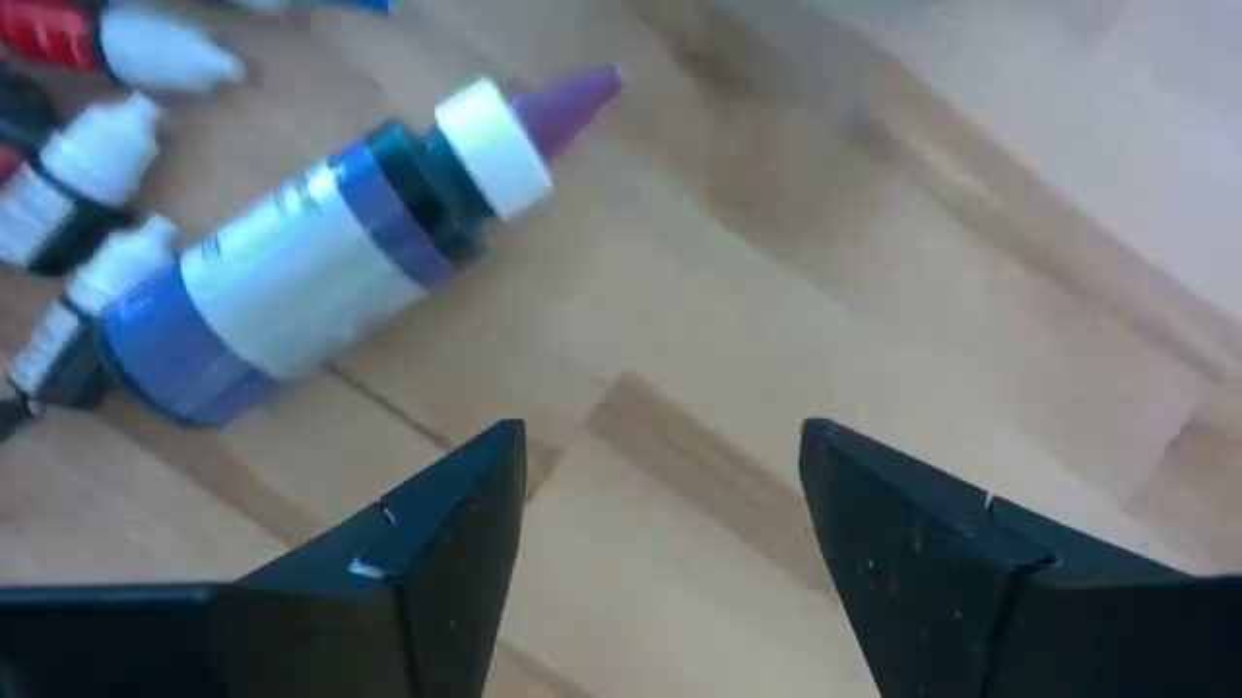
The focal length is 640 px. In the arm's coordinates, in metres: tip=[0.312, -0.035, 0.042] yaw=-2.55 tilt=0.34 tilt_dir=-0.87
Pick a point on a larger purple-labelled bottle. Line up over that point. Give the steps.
Larger purple-labelled bottle: at (346, 245)
Where the gripper would land: (670, 416)
Error right in the picture ≈ -0.067 m
Error up in the picture ≈ 0.039 m
Picture right, in the arm's axes = (cos(yaw), sin(yaw)) = (cos(-2.55), sin(-2.55)) = (-0.830, -0.558)
Picture up, in the arm's axes = (-sin(yaw), cos(yaw)) = (0.558, -0.830)
Move = error right · picture right + error up · picture up = -0.067 · (-0.830, -0.558) + 0.039 · (0.558, -0.830) = (0.077, 0.005) m
Target = tip + move = (0.312, -0.035) + (0.077, 0.005) = (0.389, -0.030) m
Length of the move = √(0.077² + 0.005²) = 0.077 m
Lined up before the move (within 0.02 m)? 0.077 ≥ 0.02, so no
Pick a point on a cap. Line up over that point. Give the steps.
Cap: at (98, 156)
Where the gripper would land: (670, 416)
Error right in the picture ≈ -0.129 m
Error up in the picture ≈ 0.060 m
Picture right, in the arm's axes = (cos(yaw), sin(yaw)) = (cos(-2.55), sin(-2.55)) = (-0.830, -0.558)
Picture up, in the arm's axes = (-sin(yaw), cos(yaw)) = (0.558, -0.830)
Move = error right · picture right + error up · picture up = -0.129 · (-0.830, -0.558) + 0.060 · (0.558, -0.830) = (0.141, 0.022) m
Target = tip + move = (0.312, -0.035) + (0.141, 0.022) = (0.453, -0.013) m
Length of the move = √(0.141² + 0.022²) = 0.143 m
Lined up before the move (within 0.02 m)? 0.143 ≥ 0.02, so no
